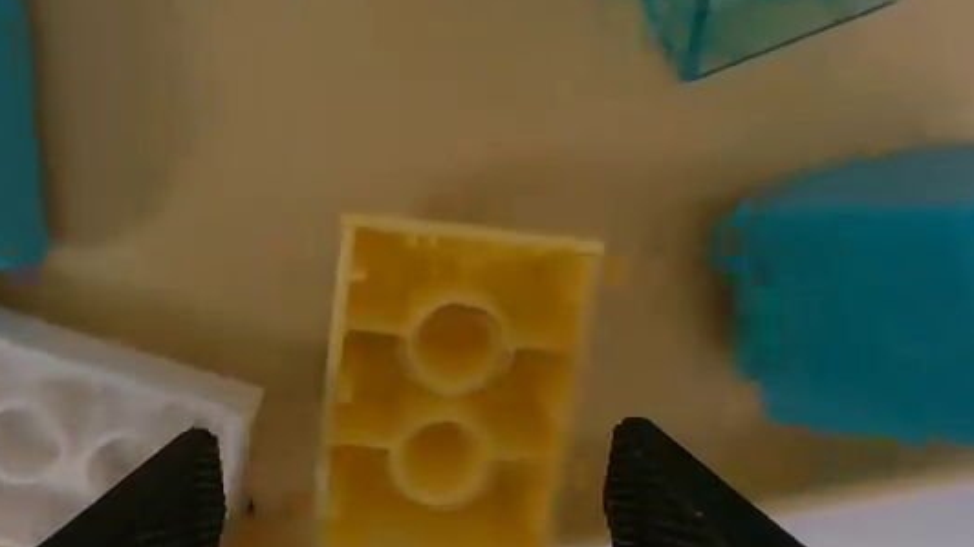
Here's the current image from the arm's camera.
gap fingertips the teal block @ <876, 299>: 6.2 centimetres.
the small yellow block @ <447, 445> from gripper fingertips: 0.8 centimetres.
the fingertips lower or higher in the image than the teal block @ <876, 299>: Lower.
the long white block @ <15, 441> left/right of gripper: Left.
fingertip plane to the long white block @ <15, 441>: 1.2 centimetres.
